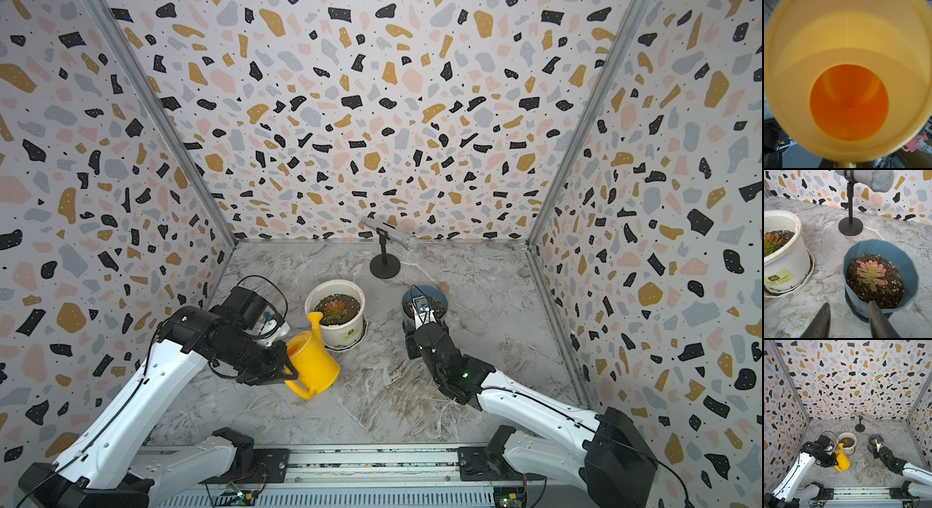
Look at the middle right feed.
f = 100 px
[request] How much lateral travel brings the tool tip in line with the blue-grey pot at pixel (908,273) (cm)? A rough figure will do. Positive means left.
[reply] -11
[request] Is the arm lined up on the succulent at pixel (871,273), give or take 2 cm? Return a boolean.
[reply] false
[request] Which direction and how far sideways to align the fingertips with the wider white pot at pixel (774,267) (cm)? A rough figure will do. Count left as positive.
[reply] +15
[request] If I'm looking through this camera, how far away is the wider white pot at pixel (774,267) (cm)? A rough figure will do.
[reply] 19
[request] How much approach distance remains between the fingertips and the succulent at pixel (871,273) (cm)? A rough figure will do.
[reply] 10
